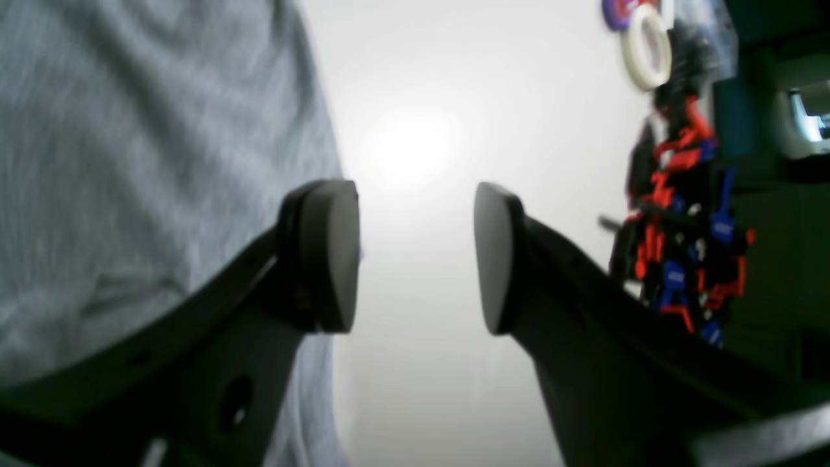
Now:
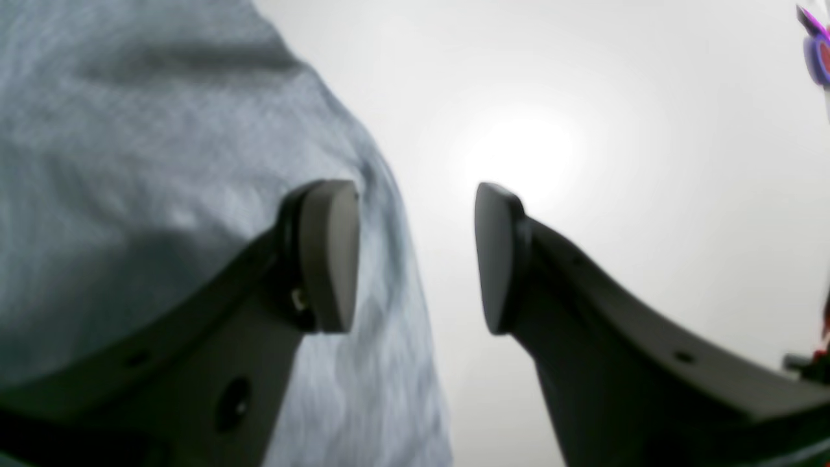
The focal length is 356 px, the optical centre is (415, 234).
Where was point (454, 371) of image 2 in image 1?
[365, 193]
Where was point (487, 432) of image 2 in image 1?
[396, 247]
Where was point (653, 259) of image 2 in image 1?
[504, 137]
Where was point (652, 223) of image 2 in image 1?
[500, 111]
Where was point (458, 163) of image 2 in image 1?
[354, 32]
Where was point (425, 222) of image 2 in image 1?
[332, 70]
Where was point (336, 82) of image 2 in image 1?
out of view
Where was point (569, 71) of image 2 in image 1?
out of view
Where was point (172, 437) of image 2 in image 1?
on the gripper
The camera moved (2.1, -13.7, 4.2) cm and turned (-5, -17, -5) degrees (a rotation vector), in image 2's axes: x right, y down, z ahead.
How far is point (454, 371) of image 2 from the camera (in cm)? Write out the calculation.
Match in image 1: (365, 193)
Lens distortion: small
With the camera's turn undone = (365, 193) rotated by (5, 17, 5) degrees = (477, 161)
Disparity in y = 161 - 371 = -210 px
Pixels from centre = 161 - 234 = -73 px
Depth = (focal length · move down - pixels from centre · move ahead) / disparity = (356 · (-13.7) - (-73) · 4.2) / (-210) = (-4877.2 - (-306.6)) / (-210) = -4570.6 / (-210) = 21.8 cm
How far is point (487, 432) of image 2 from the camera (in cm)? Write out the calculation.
Match in image 1: (396, 247)
Lens distortion: small
With the camera's turn undone = (396, 247) rotated by (5, 17, 5) degrees = (504, 219)
Disparity in y = 219 - 432 = -213 px
Pixels from centre = 219 - 234 = -15 px
Depth = (focal length · move down - pixels from centre · move ahead) / disparity = (356 · (-13.7) - (-15) · 4.2) / (-213) = (-4877.2 - (-63)) / (-213) = -4814.2 / (-213) = 22.6 cm
